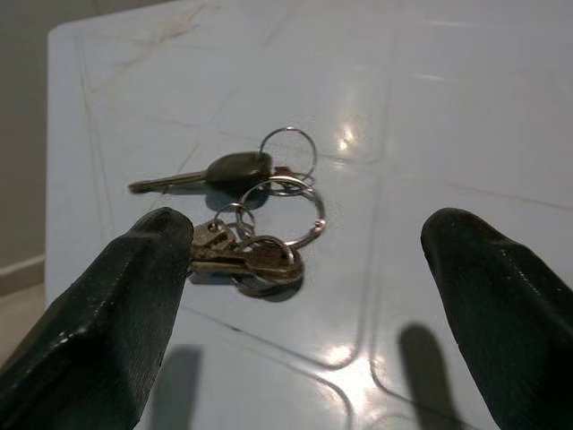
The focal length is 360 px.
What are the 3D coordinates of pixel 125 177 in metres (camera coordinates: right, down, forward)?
(-0.086, -0.017, 0.194)

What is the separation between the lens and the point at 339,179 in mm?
178

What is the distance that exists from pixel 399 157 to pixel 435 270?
10.1cm

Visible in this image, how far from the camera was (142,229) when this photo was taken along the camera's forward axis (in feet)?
0.28

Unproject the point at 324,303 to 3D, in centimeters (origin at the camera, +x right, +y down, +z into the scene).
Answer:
(1.4, 3.4, 13.3)

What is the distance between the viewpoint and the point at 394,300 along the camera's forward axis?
0.432 feet

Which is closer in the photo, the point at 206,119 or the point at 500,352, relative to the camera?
the point at 500,352

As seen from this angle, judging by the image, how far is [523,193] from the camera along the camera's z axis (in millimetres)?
164

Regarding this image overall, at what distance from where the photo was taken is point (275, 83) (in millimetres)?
256

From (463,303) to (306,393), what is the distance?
5.7 cm

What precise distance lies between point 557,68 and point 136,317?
0.29 meters

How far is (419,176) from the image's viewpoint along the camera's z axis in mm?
177

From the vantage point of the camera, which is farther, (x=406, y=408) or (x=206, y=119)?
(x=206, y=119)

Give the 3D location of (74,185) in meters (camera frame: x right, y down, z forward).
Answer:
(-0.113, -0.013, 0.192)

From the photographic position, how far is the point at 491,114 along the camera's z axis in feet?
0.69

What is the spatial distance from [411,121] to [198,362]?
170 mm

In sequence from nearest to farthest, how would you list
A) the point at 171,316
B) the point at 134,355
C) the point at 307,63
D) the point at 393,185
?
1. the point at 134,355
2. the point at 171,316
3. the point at 393,185
4. the point at 307,63

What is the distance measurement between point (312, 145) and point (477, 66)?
5.70 inches

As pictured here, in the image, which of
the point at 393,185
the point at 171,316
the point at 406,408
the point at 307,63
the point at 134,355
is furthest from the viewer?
the point at 307,63

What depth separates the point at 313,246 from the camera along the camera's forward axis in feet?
0.50

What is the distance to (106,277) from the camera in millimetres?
65

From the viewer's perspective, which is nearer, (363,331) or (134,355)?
(134,355)

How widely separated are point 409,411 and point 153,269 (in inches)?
3.40
